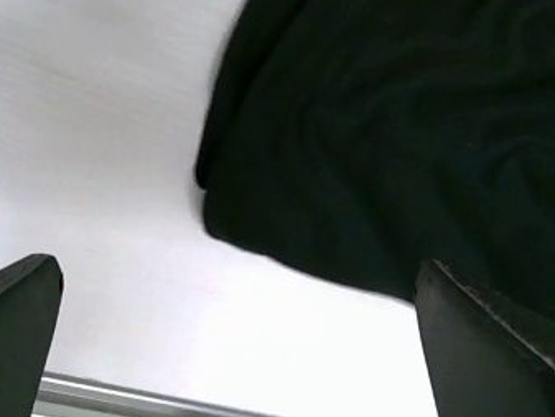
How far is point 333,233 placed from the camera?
29.9cm

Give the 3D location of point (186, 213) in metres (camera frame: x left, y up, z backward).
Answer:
(0.040, -0.002, -0.286)

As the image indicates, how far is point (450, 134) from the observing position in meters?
0.270

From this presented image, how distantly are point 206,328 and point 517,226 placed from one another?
0.533ft

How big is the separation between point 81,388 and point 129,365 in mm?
34

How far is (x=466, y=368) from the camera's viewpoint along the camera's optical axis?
115 millimetres

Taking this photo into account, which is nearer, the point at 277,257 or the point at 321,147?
the point at 321,147

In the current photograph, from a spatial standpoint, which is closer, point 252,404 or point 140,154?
point 140,154

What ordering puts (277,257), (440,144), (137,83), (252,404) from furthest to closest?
(252,404) > (277,257) > (440,144) > (137,83)

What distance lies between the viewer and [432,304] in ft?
0.454

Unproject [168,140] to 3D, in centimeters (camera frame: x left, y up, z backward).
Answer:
(4.4, 2.7, -26.0)

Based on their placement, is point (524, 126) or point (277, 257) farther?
point (277, 257)

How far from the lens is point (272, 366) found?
0.365 metres

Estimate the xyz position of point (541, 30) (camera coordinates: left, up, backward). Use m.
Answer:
(-0.099, 0.067, -0.244)

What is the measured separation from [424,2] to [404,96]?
0.124ft

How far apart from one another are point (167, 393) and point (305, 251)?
5.22 inches

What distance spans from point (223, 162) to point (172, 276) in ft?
0.238

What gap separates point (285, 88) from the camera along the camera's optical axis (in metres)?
0.248

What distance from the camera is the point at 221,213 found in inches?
11.18

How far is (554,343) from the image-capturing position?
93 millimetres

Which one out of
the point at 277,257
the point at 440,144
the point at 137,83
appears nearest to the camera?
the point at 137,83

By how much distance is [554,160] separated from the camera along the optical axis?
28.3 cm

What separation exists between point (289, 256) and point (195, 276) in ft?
0.152
